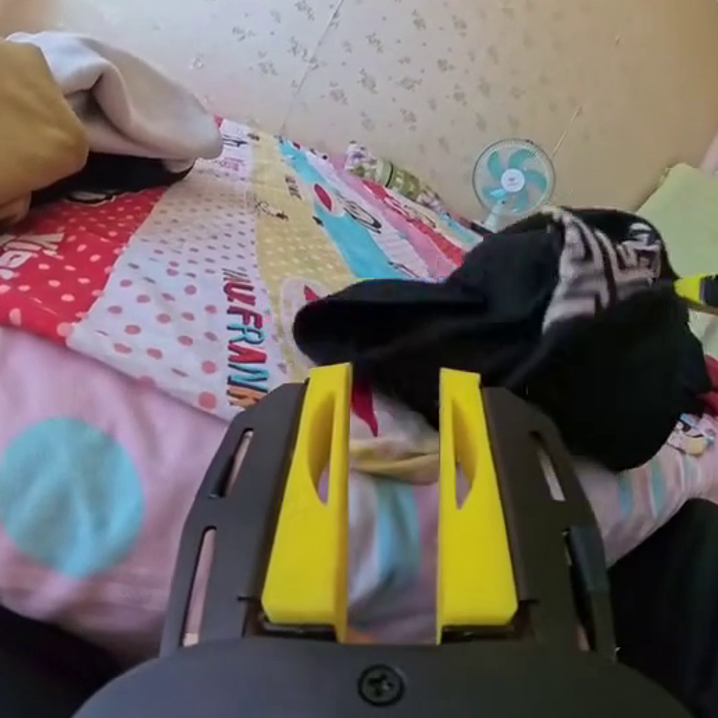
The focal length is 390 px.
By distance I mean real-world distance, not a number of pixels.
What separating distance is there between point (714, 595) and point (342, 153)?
6.625ft

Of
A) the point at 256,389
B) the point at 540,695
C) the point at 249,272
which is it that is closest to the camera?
the point at 540,695

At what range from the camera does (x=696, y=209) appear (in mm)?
1852

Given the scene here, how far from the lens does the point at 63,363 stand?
183 mm

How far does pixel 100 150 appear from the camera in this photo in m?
0.39

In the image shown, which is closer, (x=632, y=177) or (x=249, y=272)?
(x=249, y=272)

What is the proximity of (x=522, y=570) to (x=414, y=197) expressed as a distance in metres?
1.81

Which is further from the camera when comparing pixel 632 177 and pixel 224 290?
pixel 632 177

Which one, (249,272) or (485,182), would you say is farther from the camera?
(485,182)

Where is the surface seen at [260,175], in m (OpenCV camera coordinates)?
(-0.211, -0.380, 0.760)

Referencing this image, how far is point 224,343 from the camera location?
0.850 ft

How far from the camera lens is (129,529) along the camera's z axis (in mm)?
160

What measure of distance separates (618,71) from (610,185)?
762mm

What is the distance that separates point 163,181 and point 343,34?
1524 mm

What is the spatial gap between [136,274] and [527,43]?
2.27 m

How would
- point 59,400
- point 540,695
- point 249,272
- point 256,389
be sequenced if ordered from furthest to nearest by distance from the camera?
point 249,272, point 256,389, point 59,400, point 540,695

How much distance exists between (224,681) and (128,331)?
0.748 ft

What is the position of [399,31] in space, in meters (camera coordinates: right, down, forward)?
(0.142, -1.531, 1.455)

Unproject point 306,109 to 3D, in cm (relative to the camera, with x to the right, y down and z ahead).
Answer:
(-26.6, -114.5, 159.9)

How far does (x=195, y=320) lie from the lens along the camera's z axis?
0.873 ft

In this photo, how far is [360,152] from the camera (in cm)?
166.9

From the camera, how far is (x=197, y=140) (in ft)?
1.51

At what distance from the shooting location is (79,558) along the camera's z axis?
14.5cm
